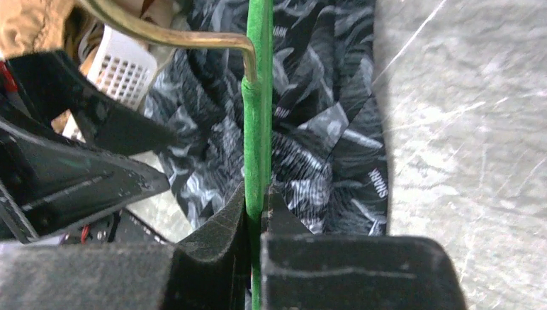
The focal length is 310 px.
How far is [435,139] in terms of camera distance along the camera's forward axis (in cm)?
26.1

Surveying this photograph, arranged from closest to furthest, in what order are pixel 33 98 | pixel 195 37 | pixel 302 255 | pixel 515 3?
pixel 302 255
pixel 195 37
pixel 33 98
pixel 515 3

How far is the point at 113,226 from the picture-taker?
46.9 cm

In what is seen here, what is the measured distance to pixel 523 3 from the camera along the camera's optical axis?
0.239 m

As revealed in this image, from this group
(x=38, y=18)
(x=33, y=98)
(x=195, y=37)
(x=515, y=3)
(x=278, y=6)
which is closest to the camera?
(x=195, y=37)

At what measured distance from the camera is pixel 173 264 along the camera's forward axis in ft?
0.110

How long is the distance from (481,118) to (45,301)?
0.953 ft

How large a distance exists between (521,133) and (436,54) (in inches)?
3.65

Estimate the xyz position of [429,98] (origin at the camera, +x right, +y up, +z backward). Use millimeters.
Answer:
(137, 50, -267)

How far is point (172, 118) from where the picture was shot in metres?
0.373

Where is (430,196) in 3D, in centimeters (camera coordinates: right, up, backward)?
(13.3, -3.5, -25.8)

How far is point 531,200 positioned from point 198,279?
0.270m

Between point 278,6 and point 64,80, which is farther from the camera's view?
point 278,6

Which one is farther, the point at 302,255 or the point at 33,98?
the point at 33,98

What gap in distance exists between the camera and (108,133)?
26.5 centimetres

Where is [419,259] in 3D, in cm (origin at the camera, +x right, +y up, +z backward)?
(1.5, -1.1, -3.2)

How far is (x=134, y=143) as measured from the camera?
0.275 meters

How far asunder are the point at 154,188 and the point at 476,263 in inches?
9.71

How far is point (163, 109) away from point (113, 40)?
0.099m

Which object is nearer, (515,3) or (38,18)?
(515,3)

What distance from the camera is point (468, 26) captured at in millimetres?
257

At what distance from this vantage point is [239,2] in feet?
1.164

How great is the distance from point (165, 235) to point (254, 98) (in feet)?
1.225
